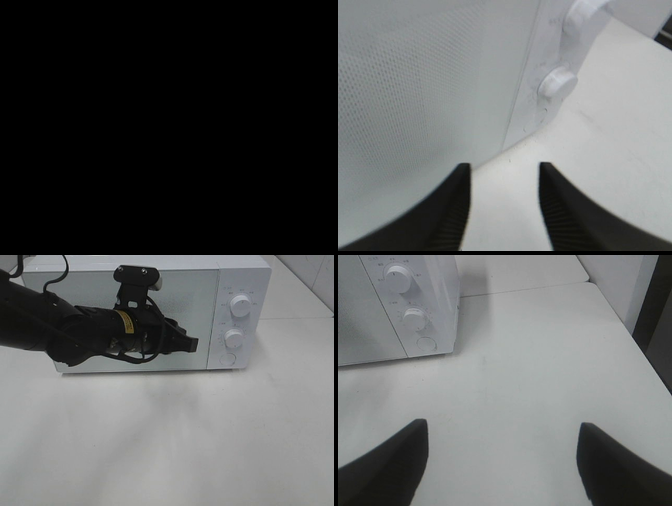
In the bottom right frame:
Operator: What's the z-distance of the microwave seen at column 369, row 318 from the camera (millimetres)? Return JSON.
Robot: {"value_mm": 452}
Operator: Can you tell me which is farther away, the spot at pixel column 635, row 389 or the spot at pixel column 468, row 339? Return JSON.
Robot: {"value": "spot at pixel column 468, row 339"}
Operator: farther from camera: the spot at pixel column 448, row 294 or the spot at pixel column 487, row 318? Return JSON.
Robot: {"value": "spot at pixel column 487, row 318"}
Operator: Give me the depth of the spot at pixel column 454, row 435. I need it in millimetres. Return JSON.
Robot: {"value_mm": 415}
